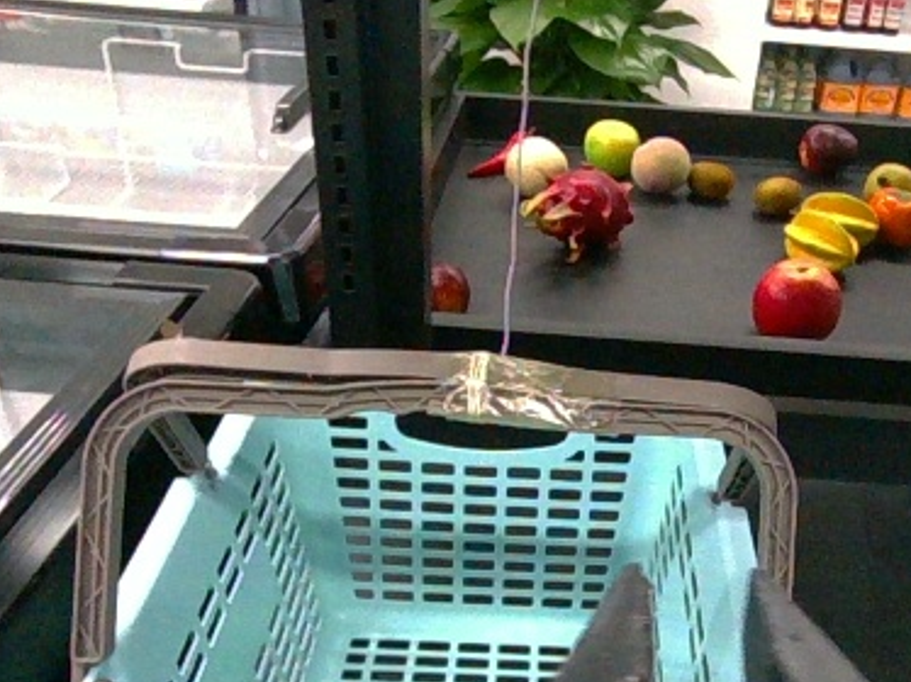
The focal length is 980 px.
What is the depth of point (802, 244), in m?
1.24
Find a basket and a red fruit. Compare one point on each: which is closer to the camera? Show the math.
Basket: at (354, 605), depth ≈ 67.2 cm
Red fruit: at (797, 300), depth ≈ 105.4 cm
Depths: 67.2 < 105.4
Closer: basket
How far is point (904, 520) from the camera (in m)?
0.83
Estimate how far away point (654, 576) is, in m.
0.63
